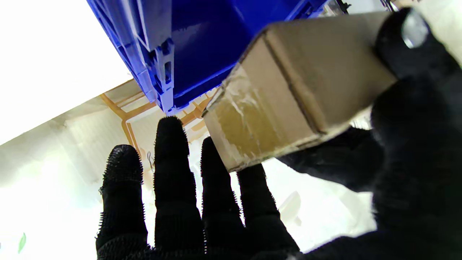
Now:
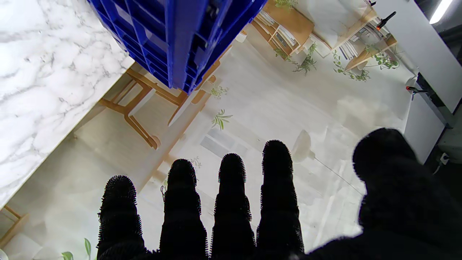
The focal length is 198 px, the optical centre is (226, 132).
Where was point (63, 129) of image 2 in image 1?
[47, 112]
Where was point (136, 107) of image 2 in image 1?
[136, 117]
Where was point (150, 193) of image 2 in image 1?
hidden
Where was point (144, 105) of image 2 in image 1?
[145, 117]
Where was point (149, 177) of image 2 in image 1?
hidden
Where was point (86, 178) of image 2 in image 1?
[56, 169]
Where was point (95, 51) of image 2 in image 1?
[100, 50]
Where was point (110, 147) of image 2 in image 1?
[94, 146]
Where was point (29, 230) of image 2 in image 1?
out of view
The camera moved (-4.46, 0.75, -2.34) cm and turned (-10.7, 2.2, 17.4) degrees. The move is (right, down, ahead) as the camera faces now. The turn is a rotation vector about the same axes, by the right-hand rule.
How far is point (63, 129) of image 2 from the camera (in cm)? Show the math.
Same point in image 1: (47, 112)
Lens distortion: small
Without the rotation = (47, 112) rotated by (10.7, -2.2, -17.4) degrees = (27, 132)
Disparity in x = 27 − 63 = -36 px
Pixels from centre = 27 − 226 = -199 px
Depth = (focal length × move right − pixels from centre × move ahead) / disparity = (198 × (-4.46) − (-199) × (-2.34)) / (-36) = (-883.08 − 465.66) / (-36) = -1348.74 / (-36) = 37.5 cm
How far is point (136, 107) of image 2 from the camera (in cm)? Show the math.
Same point in image 1: (136, 117)
Lens distortion: small
Without the rotation = (136, 117) rotated by (10.7, -2.2, -17.4) degrees = (119, 109)
Disparity in x = 119 − 136 = -17 px
Pixels from centre = 119 − 226 = -107 px
Depth = (focal length × move right − pixels from centre × move ahead) / disparity = (198 × (-4.46) − (-107) × (-2.34)) / (-17) = (-883.08 − 250.38) / (-17) = -1133.46 / (-17) = 66.7 cm
